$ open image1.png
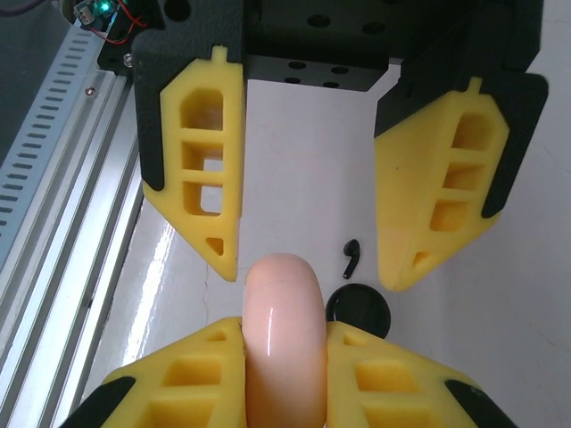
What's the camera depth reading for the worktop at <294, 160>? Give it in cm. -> It's roughly 32.8 cm from the lens.
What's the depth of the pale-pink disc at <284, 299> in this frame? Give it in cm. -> Close to 7.7 cm.
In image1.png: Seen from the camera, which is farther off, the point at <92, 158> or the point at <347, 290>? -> The more distant is the point at <92, 158>.
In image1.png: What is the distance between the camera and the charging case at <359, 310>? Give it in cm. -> 26.0 cm.
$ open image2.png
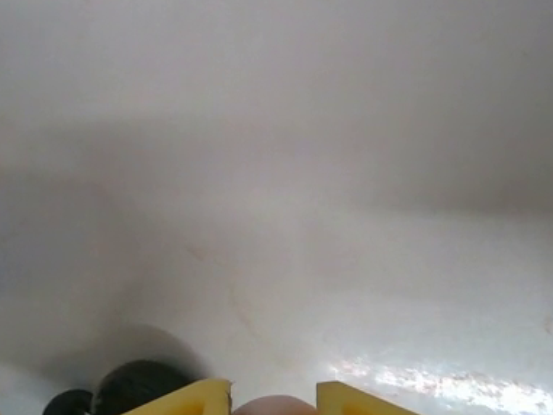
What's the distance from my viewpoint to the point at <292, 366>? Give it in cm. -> 16.1 cm, roughly.
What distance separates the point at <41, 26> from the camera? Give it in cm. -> Somewhere near 19.5 cm.
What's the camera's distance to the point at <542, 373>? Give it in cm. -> The depth is 12.2 cm.
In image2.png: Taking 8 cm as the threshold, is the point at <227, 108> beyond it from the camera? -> yes
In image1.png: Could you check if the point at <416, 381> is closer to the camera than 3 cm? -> no
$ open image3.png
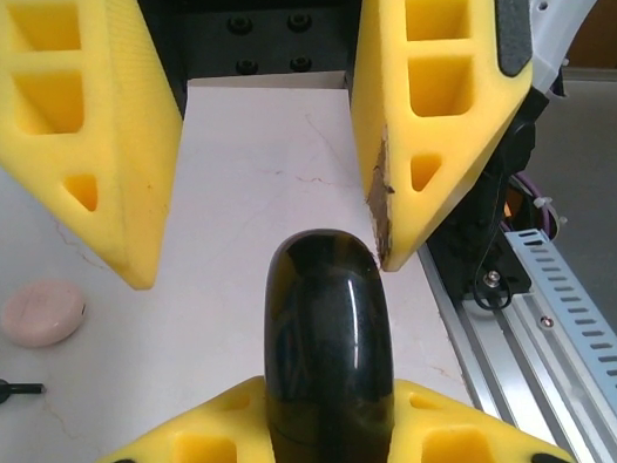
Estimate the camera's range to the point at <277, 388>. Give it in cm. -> Maybe 6.6 cm.
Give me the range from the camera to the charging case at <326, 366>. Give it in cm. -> 6.3 cm, roughly.
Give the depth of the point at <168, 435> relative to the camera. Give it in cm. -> Somewhere near 6.9 cm.
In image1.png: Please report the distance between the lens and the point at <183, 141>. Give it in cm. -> Its depth is about 8.9 cm.
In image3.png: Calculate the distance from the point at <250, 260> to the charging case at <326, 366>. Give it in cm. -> Roughly 31.5 cm.
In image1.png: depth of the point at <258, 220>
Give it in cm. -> It's about 30.4 cm away.
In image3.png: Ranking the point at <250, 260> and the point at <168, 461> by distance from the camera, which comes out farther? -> The point at <250, 260>, by depth.
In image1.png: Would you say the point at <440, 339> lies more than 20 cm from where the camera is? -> yes
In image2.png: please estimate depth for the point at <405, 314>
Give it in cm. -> Depth: 13.8 cm.
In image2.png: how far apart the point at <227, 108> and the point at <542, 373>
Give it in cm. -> Straight line: 10.0 cm.
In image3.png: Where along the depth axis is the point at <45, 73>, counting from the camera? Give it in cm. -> I'd say 7.4 cm.
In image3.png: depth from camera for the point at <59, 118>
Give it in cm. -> Close to 8.1 cm.
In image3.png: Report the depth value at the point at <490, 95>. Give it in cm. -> 7.5 cm from the camera.
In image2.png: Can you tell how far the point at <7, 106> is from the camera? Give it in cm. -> 21.6 cm or so.
